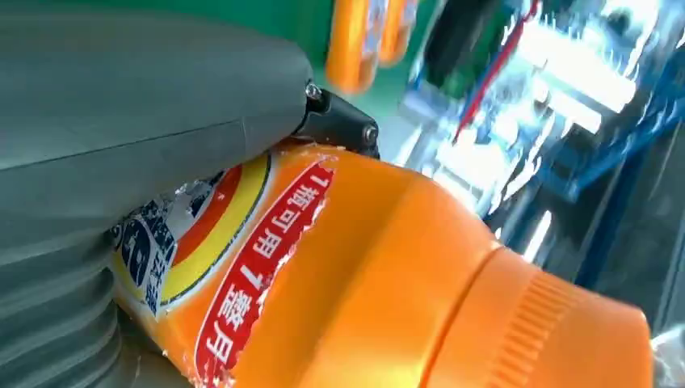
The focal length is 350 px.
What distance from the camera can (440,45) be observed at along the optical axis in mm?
989

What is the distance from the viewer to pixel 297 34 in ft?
1.596

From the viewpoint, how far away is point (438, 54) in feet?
3.308

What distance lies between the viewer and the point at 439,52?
100.3 cm

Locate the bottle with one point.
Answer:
(388, 267)
